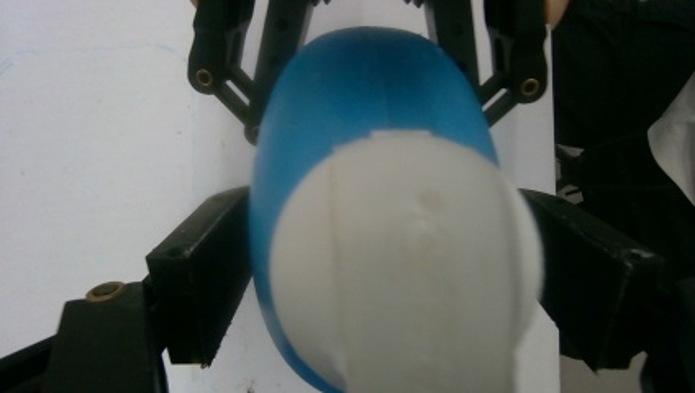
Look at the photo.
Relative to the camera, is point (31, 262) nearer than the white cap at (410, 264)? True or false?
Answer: false
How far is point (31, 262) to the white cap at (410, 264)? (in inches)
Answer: 14.6in
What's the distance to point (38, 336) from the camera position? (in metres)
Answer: 0.304m
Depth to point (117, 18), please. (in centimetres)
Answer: 30.2cm
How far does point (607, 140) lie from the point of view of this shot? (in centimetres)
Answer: 42.1cm
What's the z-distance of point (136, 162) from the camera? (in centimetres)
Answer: 30.1cm
